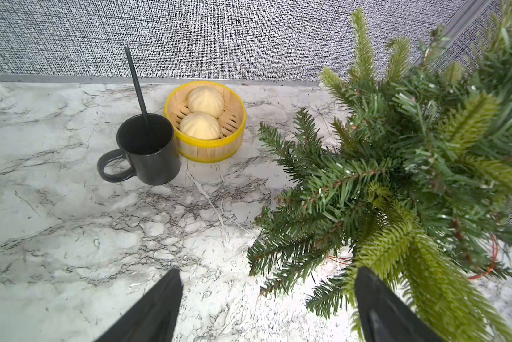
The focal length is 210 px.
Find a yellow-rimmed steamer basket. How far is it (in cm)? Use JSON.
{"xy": [201, 150], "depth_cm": 39.6}
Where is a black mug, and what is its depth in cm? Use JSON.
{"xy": [156, 163], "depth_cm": 33.0}
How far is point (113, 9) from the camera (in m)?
0.414
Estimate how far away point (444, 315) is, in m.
0.123
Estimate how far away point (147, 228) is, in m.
0.344
